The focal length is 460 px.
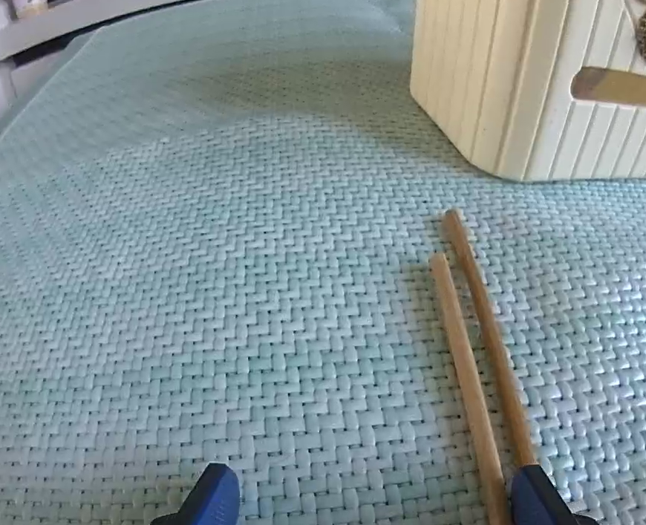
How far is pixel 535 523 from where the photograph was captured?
0.084 metres

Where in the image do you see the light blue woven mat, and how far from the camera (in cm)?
[154,277], 17.8 cm

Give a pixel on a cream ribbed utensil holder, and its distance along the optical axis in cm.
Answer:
(562, 76), 17.0 cm

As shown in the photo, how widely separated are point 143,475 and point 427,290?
0.115 meters

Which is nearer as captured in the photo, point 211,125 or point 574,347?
point 574,347

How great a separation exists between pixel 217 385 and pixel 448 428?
74mm

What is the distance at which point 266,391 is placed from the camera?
0.454 feet

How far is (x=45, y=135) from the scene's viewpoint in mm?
298

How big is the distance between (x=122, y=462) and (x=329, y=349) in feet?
0.252

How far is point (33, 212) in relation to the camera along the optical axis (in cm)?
22.5

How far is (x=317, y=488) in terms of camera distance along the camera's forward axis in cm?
11.5

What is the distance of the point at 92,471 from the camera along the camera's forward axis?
0.395 feet

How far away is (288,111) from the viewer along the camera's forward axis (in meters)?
0.272

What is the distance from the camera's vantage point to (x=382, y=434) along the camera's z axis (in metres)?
0.125

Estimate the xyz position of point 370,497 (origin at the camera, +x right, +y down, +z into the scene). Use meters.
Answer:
(0.012, 0.063, 0.112)

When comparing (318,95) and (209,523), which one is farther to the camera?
(318,95)

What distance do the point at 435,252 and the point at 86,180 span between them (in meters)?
0.195

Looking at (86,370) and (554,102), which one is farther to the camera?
(554,102)

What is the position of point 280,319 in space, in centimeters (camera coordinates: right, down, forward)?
(-1.5, 2.0, 15.8)
